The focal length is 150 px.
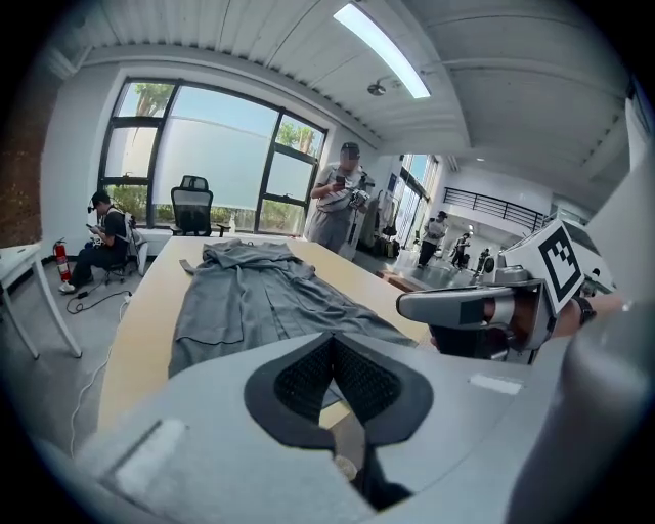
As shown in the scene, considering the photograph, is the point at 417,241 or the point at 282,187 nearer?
the point at 282,187

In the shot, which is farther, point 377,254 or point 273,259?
point 377,254

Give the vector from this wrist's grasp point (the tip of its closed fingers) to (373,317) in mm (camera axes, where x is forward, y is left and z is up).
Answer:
(319, -118, -120)

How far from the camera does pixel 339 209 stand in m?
1.360

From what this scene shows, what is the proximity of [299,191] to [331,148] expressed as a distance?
0.943 m

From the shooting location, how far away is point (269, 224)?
2567 millimetres

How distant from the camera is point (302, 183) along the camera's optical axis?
2604 millimetres

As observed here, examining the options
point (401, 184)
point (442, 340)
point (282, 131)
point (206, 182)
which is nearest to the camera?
point (442, 340)

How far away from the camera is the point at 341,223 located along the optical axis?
143.6cm

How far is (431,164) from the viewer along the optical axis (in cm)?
510.7

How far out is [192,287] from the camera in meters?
0.340

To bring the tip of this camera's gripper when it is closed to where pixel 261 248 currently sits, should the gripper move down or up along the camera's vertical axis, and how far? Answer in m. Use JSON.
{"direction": "up", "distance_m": 0.111}

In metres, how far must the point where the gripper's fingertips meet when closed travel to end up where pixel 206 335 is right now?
0.310

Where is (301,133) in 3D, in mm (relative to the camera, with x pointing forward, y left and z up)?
(2210, 498, 2162)

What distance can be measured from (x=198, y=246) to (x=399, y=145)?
350.5 centimetres

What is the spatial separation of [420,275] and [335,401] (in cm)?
334.0

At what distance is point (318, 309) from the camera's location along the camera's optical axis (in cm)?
43.9

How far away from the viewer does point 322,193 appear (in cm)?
134.2

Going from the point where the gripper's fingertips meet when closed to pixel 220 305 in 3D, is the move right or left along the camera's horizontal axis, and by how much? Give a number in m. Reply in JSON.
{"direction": "left", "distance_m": 0.280}

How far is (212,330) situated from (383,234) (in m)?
4.136

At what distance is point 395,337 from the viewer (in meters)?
0.383

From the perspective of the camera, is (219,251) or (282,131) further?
(282,131)

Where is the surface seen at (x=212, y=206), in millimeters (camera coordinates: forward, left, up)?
(1903, 1750, 782)

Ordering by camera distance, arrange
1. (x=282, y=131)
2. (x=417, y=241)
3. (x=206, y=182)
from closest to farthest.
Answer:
(x=206, y=182) < (x=282, y=131) < (x=417, y=241)

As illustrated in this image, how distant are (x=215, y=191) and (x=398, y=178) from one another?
4.143 m

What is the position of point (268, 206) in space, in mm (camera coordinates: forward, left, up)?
(2424, 1037, 887)

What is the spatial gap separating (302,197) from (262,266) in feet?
8.079
